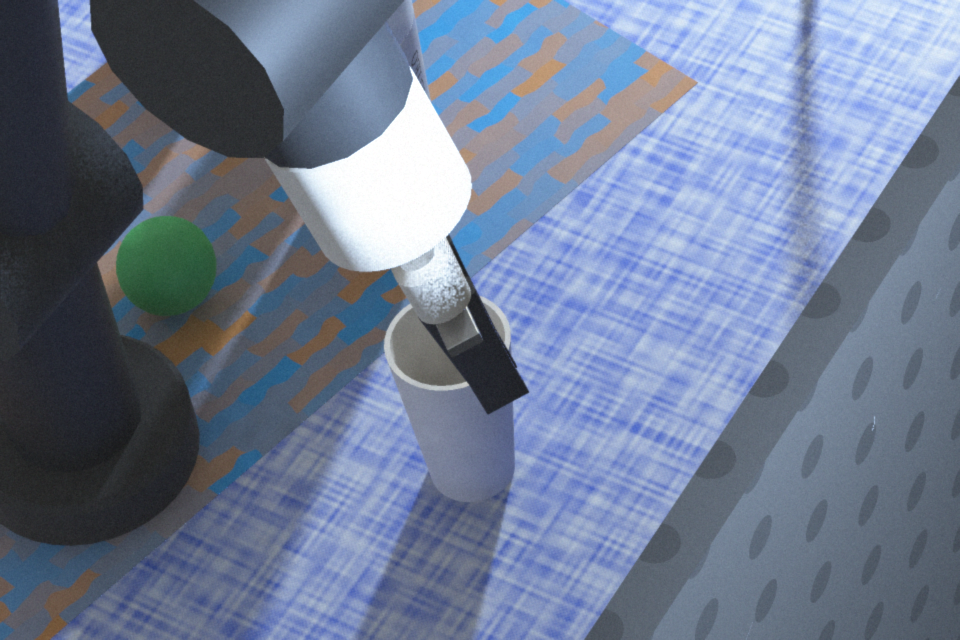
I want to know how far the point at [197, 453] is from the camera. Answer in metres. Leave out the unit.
1.82
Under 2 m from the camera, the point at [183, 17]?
Yep.
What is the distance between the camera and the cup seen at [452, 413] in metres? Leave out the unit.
1.71
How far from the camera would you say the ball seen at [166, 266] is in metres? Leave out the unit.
1.85
